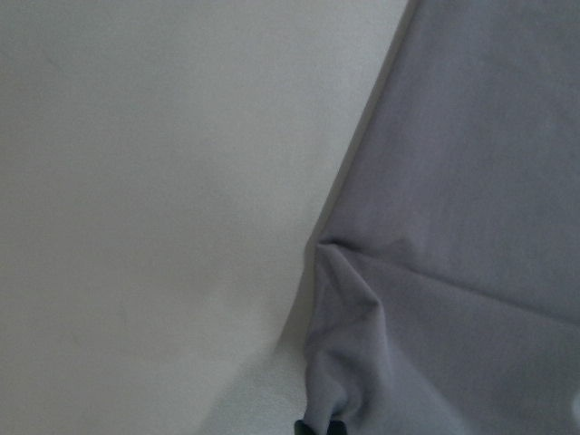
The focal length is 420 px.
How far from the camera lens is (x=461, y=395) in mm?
191

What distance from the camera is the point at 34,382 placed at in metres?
0.17

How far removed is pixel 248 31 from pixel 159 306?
0.13 meters

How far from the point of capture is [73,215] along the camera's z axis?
17.7 cm

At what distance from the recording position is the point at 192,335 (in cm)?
18.4

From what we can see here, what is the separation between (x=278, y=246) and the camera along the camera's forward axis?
0.19m

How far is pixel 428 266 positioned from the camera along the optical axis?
0.20 metres

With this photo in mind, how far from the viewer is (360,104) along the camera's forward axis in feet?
0.65

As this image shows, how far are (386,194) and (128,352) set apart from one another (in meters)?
0.13

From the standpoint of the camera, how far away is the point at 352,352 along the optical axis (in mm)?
159

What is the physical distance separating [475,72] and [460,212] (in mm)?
71

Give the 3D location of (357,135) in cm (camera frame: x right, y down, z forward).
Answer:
(3.2, -4.0, 19.9)

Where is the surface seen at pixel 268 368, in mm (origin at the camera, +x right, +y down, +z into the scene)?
(-10, 66, 188)

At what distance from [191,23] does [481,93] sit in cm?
14.3

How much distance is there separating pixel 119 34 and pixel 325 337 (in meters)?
0.15

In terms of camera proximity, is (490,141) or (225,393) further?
(490,141)

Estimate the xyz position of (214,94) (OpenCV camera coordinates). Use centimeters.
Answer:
(-3.4, -5.6, 18.8)

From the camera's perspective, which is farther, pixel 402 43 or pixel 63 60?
pixel 402 43

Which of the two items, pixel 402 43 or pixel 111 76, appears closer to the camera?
pixel 111 76

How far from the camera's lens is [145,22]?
0.606 ft

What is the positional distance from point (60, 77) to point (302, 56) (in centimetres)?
10.6
